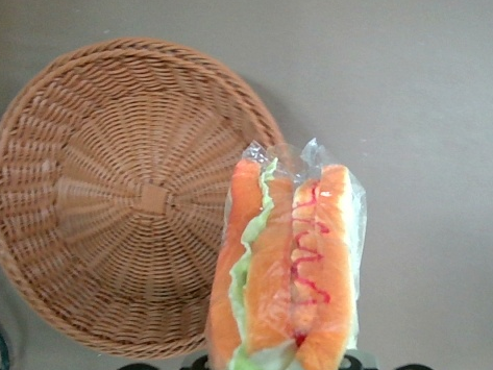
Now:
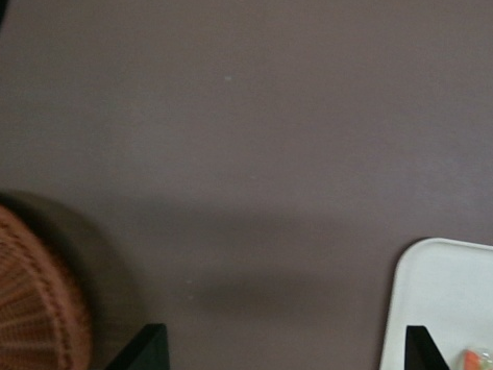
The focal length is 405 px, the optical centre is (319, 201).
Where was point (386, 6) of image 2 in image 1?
out of view
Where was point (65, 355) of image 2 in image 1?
hidden
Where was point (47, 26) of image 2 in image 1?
out of view
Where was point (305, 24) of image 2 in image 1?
out of view
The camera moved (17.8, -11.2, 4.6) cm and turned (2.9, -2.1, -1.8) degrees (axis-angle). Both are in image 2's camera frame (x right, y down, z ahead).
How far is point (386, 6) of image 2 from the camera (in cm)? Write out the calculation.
In image 1: out of view, so can't triangulate
Depth ~ 34.1 cm
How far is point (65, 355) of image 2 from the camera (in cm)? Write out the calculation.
In image 1: hidden, so can't triangulate
Depth ~ 30.9 cm
